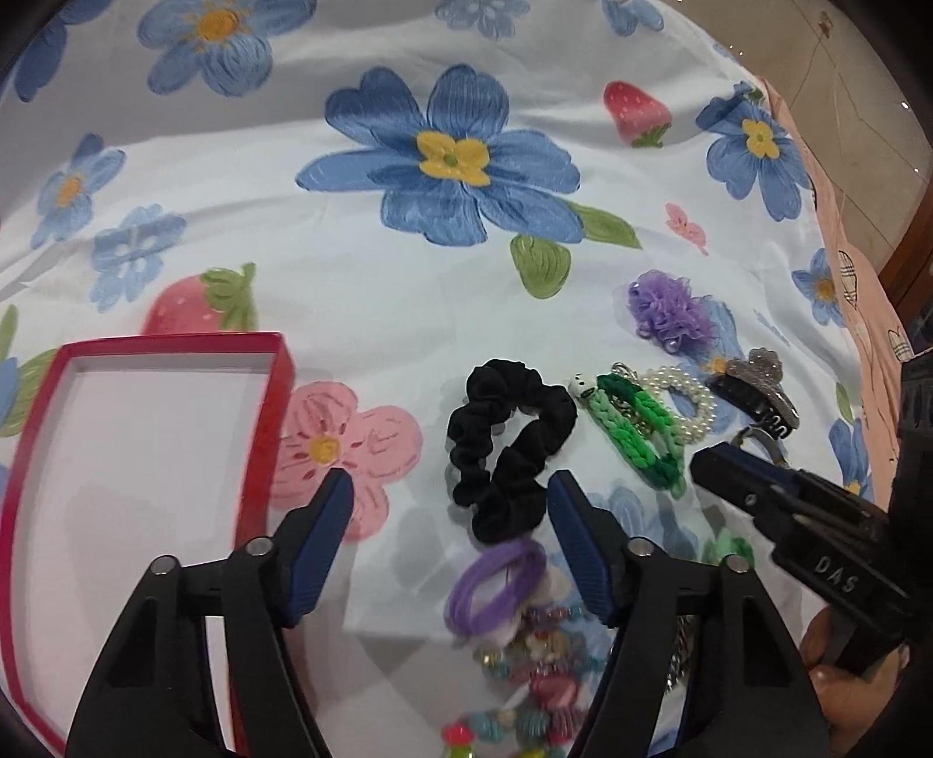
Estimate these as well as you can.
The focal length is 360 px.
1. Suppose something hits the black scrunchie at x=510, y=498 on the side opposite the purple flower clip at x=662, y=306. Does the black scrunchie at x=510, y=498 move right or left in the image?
right
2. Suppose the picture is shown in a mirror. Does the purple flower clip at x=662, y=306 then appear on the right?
no
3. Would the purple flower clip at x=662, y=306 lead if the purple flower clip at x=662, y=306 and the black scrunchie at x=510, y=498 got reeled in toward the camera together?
no
